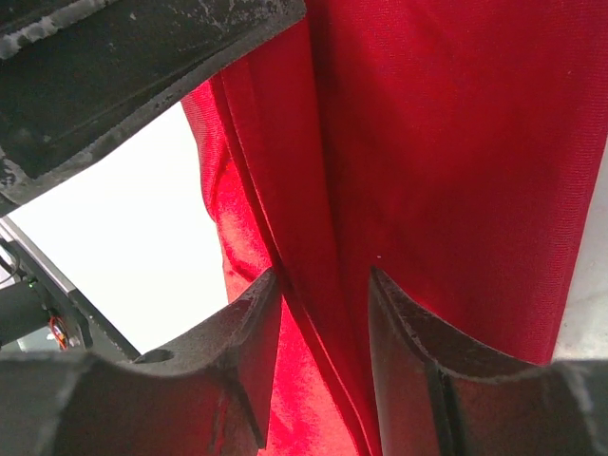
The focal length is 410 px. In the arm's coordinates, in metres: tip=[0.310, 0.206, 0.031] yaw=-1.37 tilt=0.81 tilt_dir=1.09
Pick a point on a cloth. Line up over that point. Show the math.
Cloth: pixel (401, 130)
Going straight down, the gripper lands at: (324, 274)
Error right in the image ≈ 0.019 m
Error up in the image ≈ 0.052 m
Image right, in the arm's axes = (cos(yaw), sin(yaw)) = (cos(-1.37), sin(-1.37)) = (0.199, -0.980)
Image up, in the arm's axes = (-sin(yaw), cos(yaw)) = (0.980, 0.199)
Move = error right * image right + error up * image up = 0.019 * (0.199, -0.980) + 0.052 * (0.980, 0.199) = (0.055, -0.008) m
Target = tip + move = (0.310, 0.206) + (0.055, -0.008) = (0.365, 0.198) m
Distance to move = sqrt(0.055^2 + (-0.008)^2) = 0.056 m
Lined up before moving (within 0.02 m)? 0.056 >= 0.02, so no
